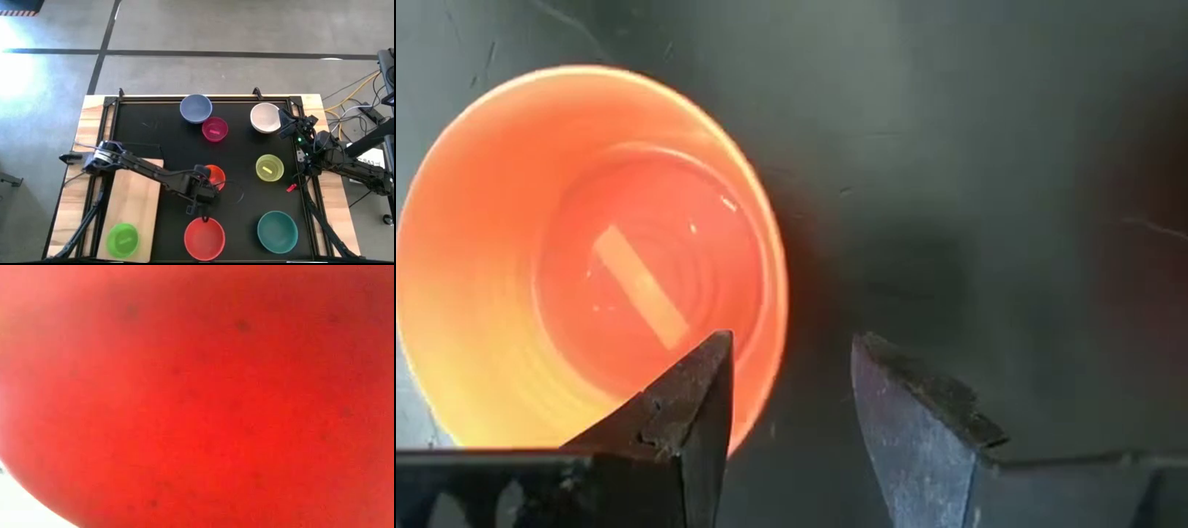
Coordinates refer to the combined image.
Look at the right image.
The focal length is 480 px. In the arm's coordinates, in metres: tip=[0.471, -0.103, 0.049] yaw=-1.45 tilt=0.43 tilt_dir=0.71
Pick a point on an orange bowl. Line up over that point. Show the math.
Orange bowl: at (592, 256)
Spot straight below the gripper: (816, 329)
Gap right in the picture ≈ -0.074 m
Gap up in the picture ≈ 0.024 m
Picture right, in the arm's axes = (cos(yaw), sin(yaw)) = (cos(-1.45), sin(-1.45)) = (0.121, -0.993)
Picture up, in the arm's axes = (-sin(yaw), cos(yaw)) = (0.993, 0.121)
Move = gap right × picture right + gap up × picture up = -0.074 × (0.121, -0.993) + 0.024 × (0.993, 0.121) = (0.015, 0.076) m
Goal = tip + move = (0.471, -0.103) + (0.015, 0.076) = (0.486, -0.027) m
Distance to move = √(0.015² + 0.076²) = 0.077 m
Lined up before moving (within 0.02 m)? 0.077 ≥ 0.02, so no
